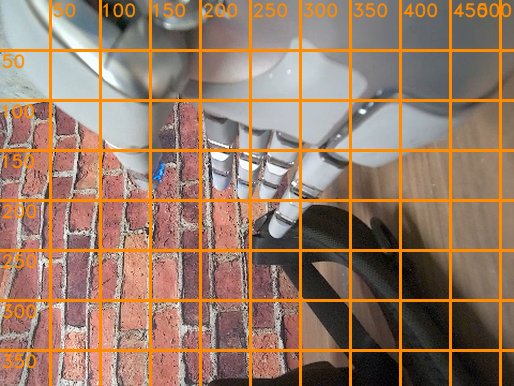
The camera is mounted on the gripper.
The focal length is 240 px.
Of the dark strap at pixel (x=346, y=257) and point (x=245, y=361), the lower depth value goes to the dark strap at pixel (x=346, y=257).
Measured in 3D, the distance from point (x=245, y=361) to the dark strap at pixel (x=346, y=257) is 17.3 in.
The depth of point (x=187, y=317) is 19.5 in.
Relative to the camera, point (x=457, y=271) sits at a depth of 5.3 in.
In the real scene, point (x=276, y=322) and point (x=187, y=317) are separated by 7.3 in, point to point.
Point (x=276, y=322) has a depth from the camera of 19.8 in.
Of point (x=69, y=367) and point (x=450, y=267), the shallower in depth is point (x=450, y=267).
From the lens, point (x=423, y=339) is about 4.7 in away.
